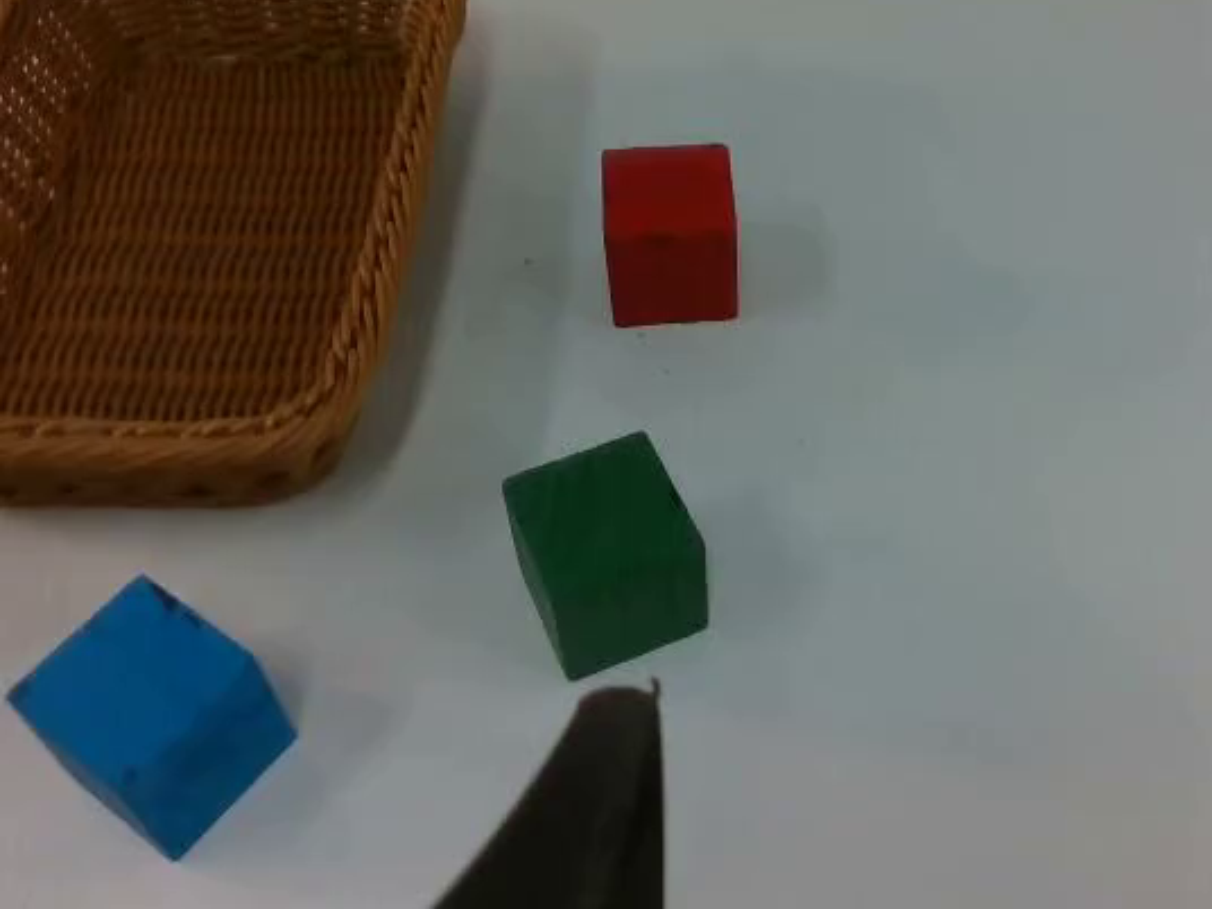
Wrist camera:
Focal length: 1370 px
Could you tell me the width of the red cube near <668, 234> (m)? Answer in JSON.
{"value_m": 0.048}
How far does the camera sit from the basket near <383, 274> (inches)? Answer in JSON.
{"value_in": 18.3}
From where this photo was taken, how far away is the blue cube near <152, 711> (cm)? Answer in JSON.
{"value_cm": 38.0}
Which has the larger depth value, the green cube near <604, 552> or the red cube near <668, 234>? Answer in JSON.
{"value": "red cube"}
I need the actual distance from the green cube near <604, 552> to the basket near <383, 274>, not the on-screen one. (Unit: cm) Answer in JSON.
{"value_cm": 13.1}
